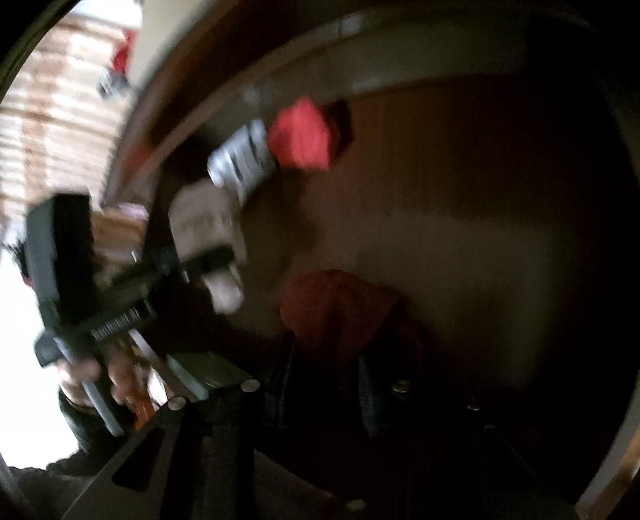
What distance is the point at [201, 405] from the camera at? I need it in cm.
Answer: About 7.0cm.
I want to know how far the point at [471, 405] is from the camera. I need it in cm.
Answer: About 6.6cm.
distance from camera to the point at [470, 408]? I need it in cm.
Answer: About 6.5cm.
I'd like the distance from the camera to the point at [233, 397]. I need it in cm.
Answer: About 7.4cm.
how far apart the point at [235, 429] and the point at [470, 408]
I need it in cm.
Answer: About 7.7cm.
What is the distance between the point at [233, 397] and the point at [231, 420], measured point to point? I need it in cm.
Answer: About 1.2cm.
